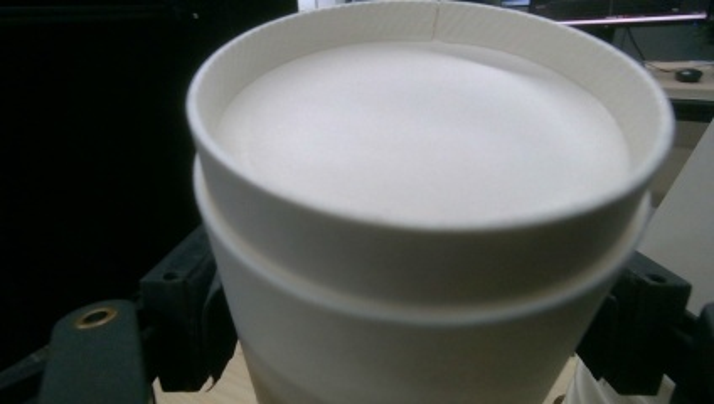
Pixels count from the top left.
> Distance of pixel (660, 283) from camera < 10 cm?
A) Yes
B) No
A) Yes
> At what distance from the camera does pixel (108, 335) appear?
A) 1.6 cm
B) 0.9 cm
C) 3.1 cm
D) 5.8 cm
D) 5.8 cm
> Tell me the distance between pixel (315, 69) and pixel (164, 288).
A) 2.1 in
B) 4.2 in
A) 2.1 in
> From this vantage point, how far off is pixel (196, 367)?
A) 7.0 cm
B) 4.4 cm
A) 7.0 cm
